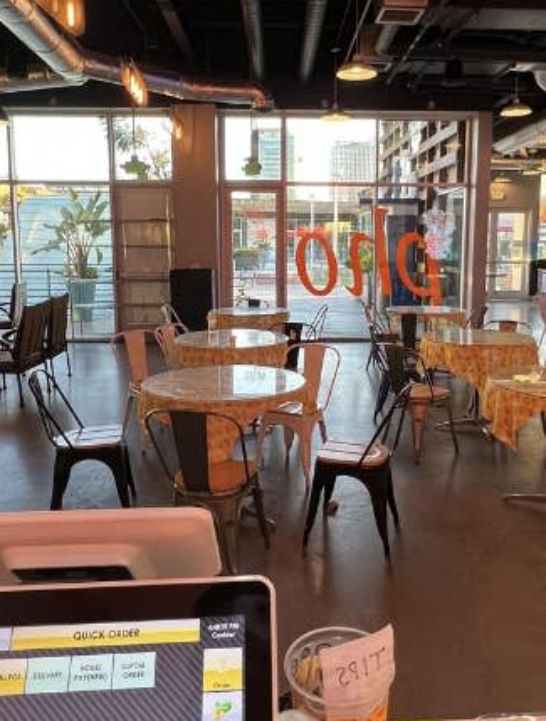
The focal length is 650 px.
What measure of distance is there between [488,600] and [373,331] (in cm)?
327

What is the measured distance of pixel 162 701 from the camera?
585mm

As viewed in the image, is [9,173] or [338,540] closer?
[338,540]

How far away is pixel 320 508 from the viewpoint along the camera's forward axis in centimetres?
402

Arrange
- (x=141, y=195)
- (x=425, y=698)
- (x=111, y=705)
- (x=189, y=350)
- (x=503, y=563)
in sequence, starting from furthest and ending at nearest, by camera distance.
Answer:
(x=141, y=195), (x=189, y=350), (x=503, y=563), (x=425, y=698), (x=111, y=705)

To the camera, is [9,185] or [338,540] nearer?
[338,540]

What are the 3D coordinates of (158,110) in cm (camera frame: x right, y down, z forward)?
(-166, -368, 936)

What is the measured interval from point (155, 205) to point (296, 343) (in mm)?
5292

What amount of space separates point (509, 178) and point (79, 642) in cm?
1782

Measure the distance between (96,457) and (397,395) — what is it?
184 centimetres

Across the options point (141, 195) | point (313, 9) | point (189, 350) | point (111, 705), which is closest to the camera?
point (111, 705)

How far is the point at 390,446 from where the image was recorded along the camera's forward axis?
5111 millimetres

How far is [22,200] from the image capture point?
10.1m

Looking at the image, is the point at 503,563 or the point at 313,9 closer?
the point at 503,563

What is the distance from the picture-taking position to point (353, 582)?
3.14 meters

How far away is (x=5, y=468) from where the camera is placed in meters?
4.76

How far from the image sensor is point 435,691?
7.70 feet

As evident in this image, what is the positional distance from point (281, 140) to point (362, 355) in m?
3.55

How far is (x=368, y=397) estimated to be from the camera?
21.4ft

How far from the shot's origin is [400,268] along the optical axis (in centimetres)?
1097

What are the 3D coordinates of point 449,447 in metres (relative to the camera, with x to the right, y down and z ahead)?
(1.40, 0.68, 5.10)

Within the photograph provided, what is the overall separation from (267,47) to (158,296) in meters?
4.02

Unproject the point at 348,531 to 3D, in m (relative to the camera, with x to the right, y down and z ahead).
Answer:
(0.43, 0.95, 3.67)
